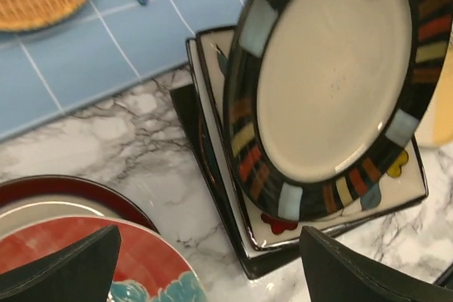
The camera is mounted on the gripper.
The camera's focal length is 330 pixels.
Query: Along the approach axis only, how far from the fingertips to the plate at [332, 79]?
Result: 5.8 inches
Query: In the left-right direction, how far is the plate at [332, 79] from the fingers?
Result: right: 3.6 inches
